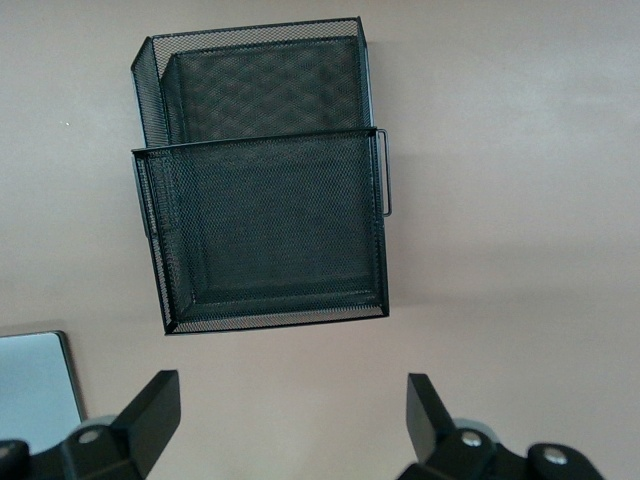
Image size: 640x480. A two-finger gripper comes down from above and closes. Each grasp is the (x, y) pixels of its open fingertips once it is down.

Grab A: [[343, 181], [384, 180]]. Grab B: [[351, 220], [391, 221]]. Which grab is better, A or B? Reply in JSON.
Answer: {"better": "B", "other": "off_balance"}

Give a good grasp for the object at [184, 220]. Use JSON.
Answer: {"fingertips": [[249, 126], [266, 169]]}

